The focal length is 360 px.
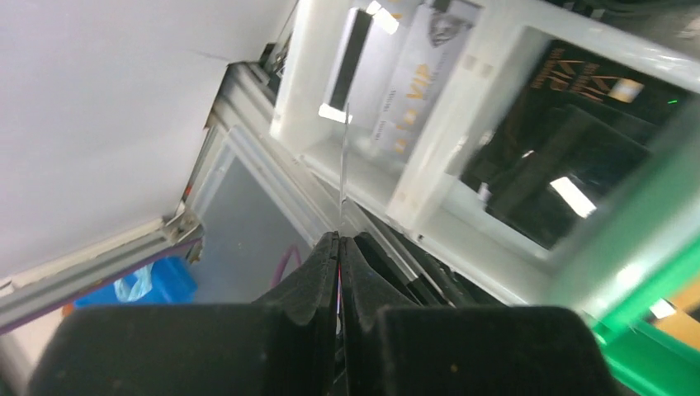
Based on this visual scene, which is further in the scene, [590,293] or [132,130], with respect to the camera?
[132,130]

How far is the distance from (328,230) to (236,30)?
21.8cm

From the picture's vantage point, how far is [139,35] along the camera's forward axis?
0.270 m

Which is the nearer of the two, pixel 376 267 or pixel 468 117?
pixel 468 117

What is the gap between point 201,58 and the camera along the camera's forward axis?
334mm

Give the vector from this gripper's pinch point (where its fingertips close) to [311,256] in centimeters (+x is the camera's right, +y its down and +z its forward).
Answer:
(-0.8, 0.1, -3.1)

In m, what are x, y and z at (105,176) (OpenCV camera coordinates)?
(-0.254, -0.026, 0.376)

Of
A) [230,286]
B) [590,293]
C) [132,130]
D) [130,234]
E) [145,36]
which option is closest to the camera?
[590,293]

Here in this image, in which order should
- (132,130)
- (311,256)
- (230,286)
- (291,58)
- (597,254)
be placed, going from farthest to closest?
(230,286) → (132,130) → (291,58) → (597,254) → (311,256)

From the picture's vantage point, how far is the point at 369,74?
27.5 cm

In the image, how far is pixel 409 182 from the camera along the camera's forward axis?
0.221 meters

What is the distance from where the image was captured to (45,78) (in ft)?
0.812

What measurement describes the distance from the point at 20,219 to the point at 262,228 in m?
0.237

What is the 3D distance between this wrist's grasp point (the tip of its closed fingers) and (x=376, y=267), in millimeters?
218

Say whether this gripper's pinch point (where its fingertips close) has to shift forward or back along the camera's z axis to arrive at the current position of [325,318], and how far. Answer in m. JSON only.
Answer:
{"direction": "back", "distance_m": 0.072}

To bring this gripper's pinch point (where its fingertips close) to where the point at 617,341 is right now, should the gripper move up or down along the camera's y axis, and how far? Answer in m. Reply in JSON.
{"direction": "down", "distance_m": 0.074}

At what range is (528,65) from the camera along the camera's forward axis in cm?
21.5

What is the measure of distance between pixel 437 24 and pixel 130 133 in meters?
0.301

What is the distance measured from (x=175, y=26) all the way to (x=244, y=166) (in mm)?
175

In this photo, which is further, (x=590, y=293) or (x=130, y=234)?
(x=130, y=234)

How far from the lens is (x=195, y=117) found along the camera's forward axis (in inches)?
15.96

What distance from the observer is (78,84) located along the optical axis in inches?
10.55

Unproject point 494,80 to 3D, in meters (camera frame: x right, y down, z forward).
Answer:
(0.075, -0.060, 0.176)

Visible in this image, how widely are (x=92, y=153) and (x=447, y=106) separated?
33.0 cm

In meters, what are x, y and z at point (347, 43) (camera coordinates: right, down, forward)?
(0.003, -0.116, 0.261)

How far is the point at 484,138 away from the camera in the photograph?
0.249 meters

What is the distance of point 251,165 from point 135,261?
8.68 inches
